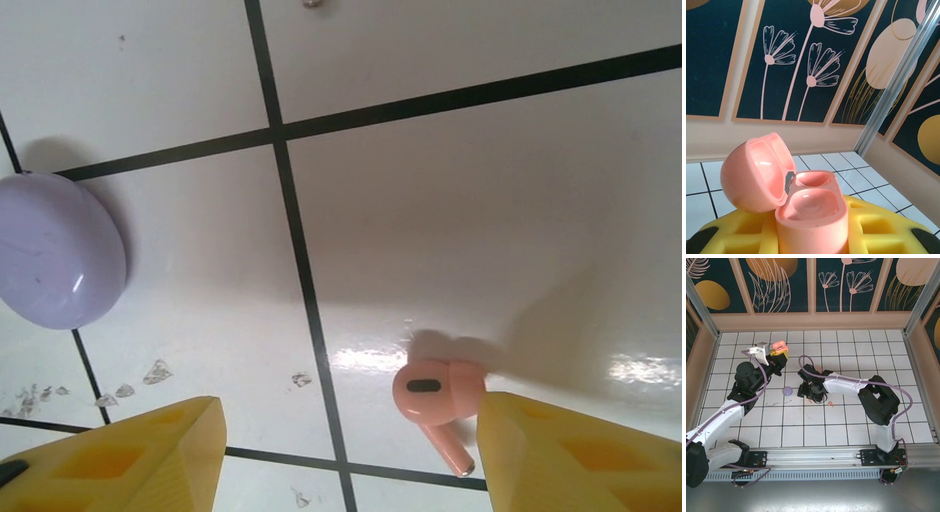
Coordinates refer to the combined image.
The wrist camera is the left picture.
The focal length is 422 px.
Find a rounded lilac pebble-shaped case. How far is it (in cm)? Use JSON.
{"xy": [54, 251], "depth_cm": 12.2}
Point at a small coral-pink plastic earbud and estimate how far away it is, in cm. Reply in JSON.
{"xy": [437, 397], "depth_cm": 10.4}
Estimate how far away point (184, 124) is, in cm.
11.3
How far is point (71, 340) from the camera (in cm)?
15.8
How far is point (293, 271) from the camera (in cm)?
11.5
